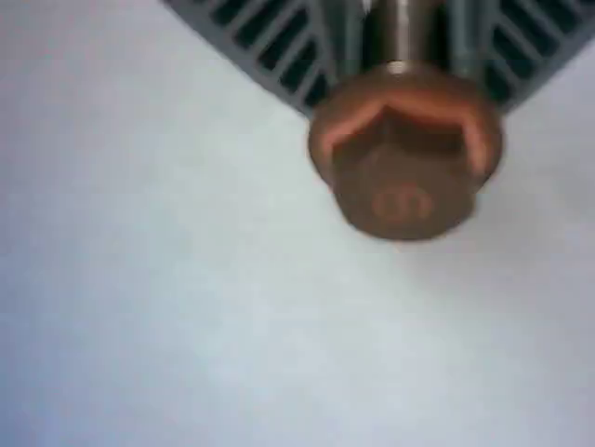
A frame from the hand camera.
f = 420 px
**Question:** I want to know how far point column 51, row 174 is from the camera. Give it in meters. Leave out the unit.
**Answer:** 0.136

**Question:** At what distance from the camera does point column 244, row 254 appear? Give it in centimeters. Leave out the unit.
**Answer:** 15.4

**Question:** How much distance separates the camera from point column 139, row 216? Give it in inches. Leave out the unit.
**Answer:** 5.7

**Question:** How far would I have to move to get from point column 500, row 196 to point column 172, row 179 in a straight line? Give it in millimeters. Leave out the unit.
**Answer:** 110

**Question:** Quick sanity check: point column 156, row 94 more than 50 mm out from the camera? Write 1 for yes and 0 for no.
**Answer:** 1

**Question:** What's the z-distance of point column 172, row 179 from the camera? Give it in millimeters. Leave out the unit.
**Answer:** 138

